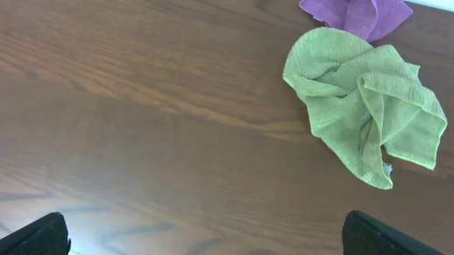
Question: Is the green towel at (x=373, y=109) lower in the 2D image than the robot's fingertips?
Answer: No.

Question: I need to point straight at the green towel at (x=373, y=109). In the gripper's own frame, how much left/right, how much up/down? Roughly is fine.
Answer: Right 262 mm, then down 80 mm.

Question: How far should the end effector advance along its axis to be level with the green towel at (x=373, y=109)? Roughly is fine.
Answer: 335 mm.

